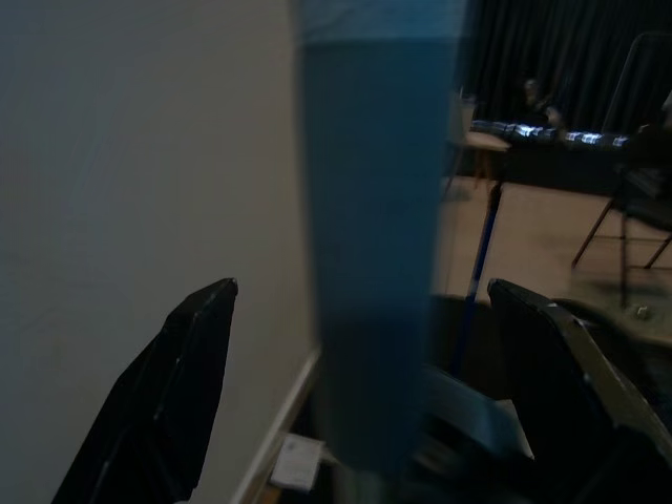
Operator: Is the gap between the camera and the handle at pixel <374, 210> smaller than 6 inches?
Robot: yep
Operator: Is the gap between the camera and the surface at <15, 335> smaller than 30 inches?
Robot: yep
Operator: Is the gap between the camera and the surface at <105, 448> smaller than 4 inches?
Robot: yep
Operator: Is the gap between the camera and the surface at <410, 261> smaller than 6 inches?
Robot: yep
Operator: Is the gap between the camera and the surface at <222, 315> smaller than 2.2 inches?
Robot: nope
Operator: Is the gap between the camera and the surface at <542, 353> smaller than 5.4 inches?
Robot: yep
